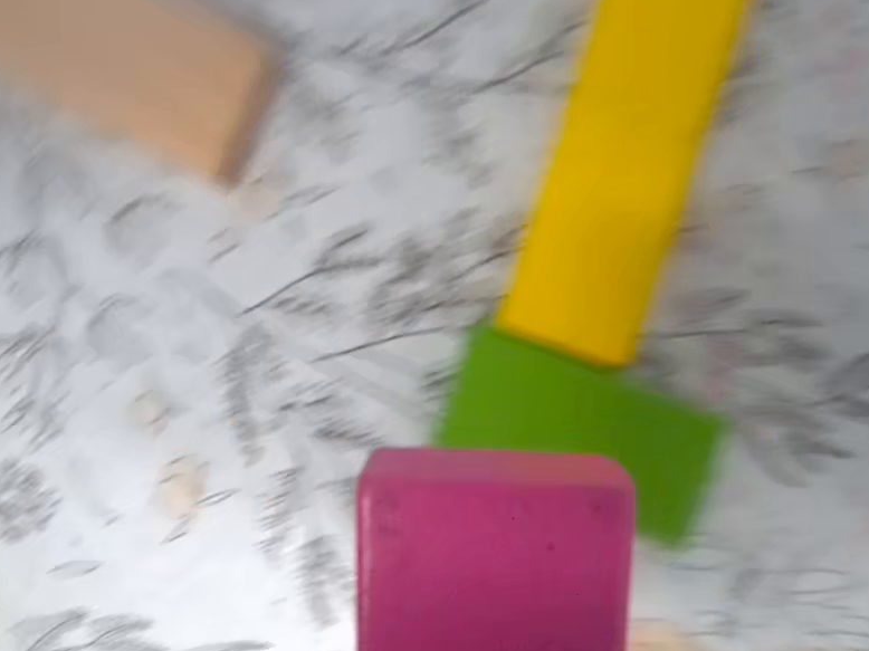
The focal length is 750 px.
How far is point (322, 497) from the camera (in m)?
0.18
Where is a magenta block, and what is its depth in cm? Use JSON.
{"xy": [496, 539], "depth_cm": 7.9}
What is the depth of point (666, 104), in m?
0.16
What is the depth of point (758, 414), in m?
0.18
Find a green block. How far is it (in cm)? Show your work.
Position in the image: (533, 400)
Endpoints: (457, 379), (705, 486)
Span in pixels = √((705 − 457)² + (486 − 379)²) = 270 px
Actual span ≈ 5.8 cm
Depth = focal length × actual span / span in pixels = 750 × 5.8 / 270 = 16.1 cm
